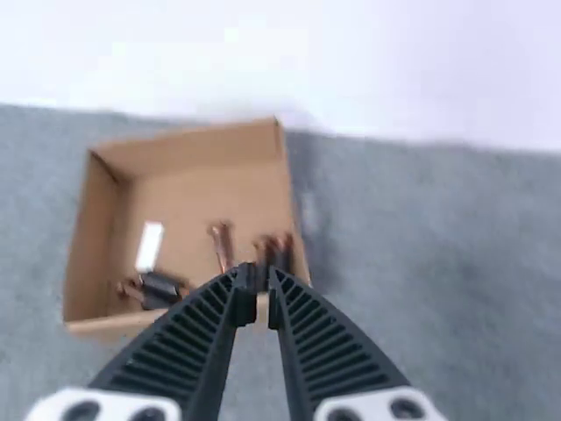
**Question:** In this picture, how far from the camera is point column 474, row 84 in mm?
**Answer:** 382

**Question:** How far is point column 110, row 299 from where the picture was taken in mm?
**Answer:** 373

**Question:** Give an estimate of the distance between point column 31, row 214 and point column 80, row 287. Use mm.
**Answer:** 146

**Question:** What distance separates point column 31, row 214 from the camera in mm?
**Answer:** 425

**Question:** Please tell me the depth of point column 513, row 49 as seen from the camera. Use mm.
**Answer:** 343

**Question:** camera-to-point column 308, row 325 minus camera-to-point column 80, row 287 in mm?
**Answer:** -235

